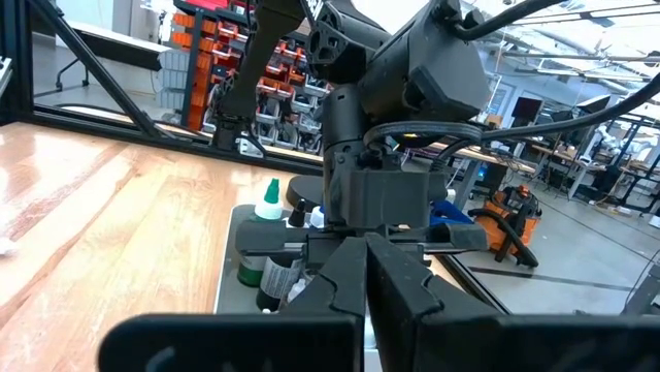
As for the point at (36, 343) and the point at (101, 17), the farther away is the point at (101, 17).
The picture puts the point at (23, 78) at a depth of 22 inches.
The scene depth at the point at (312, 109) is 84 inches.
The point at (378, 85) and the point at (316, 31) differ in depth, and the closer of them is the point at (378, 85).
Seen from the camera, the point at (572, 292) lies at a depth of 95 inches.
